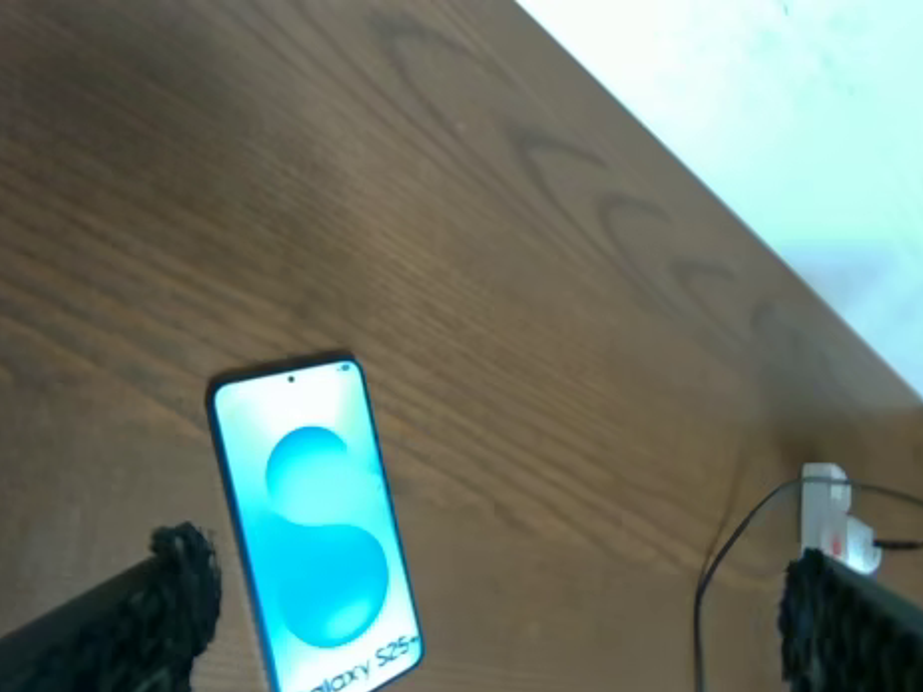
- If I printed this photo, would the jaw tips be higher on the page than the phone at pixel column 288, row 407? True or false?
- false
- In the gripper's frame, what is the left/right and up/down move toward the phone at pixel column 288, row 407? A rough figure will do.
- left by 10cm / down by 8cm
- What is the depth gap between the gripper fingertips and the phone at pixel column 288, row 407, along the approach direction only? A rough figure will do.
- roughly 18cm
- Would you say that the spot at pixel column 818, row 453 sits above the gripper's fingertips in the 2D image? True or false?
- true
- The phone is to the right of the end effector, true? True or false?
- false
